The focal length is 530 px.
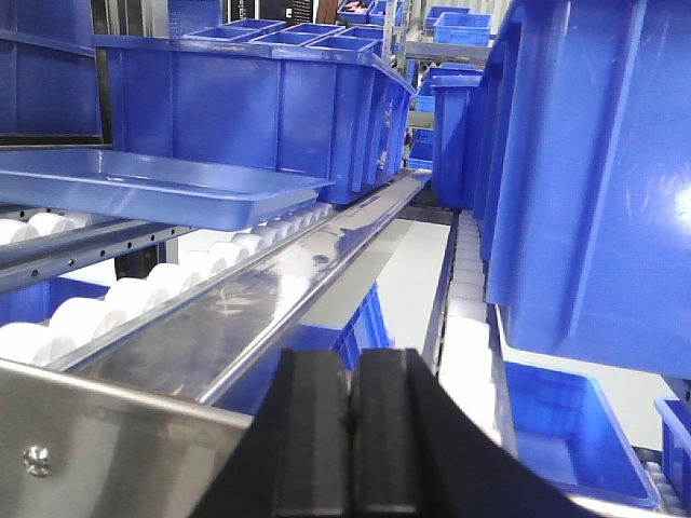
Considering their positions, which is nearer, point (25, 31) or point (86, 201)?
point (86, 201)

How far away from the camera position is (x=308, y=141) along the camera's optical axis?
64.9 cm

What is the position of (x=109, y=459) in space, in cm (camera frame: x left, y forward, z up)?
(6.6, 15.2, -6.2)

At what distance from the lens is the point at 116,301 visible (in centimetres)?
27.1

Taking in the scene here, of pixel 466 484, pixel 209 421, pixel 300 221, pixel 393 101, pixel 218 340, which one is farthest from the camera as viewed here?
pixel 393 101

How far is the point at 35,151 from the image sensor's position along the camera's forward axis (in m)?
0.594

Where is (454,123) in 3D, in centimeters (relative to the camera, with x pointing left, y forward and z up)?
(-14.5, 70.9, 15.6)

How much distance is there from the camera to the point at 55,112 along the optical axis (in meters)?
0.904

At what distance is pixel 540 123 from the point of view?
242mm

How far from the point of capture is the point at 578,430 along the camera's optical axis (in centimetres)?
99.4

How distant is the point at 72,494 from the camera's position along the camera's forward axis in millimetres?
152

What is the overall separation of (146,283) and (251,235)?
0.144 meters

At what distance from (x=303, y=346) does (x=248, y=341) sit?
2.25 inches

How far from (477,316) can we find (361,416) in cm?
23.4

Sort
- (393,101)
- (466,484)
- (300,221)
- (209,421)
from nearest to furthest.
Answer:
(466,484), (209,421), (300,221), (393,101)

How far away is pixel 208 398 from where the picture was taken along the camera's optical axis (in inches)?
7.32

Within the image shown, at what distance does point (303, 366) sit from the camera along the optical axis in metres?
0.101

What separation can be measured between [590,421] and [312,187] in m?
0.723

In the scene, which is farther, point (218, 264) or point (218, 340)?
point (218, 264)

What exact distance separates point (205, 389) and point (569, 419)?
0.998 metres

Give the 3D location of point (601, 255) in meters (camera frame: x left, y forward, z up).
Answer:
(-0.117, 0.243, -0.007)

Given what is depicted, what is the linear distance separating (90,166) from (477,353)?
1.863ft

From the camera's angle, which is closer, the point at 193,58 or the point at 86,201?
the point at 86,201
